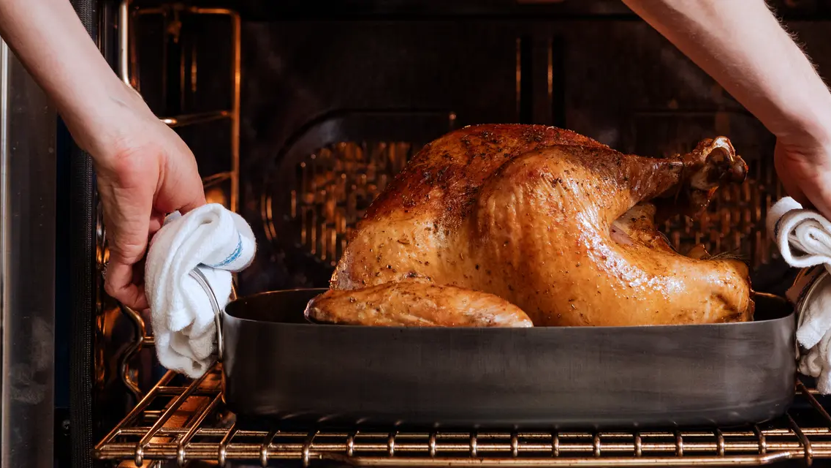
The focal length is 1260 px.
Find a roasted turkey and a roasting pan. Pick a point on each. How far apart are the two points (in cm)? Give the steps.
Roasted turkey: pixel (538, 239), depth ≈ 88.0 cm
Roasting pan: pixel (503, 370), depth ≈ 81.5 cm
Difference in the image plane ≈ 9.0 cm
Depth difference = 88.0 - 81.5 = 6.5 cm
Straight-line distance = √(difference in the image plane² + depth difference²) = √(9.0² + 6.5²) = 11.1 cm
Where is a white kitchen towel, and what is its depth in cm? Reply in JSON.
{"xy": [827, 292], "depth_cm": 88.6}
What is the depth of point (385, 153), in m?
1.204
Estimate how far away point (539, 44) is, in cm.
117.2
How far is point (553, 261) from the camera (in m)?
0.874
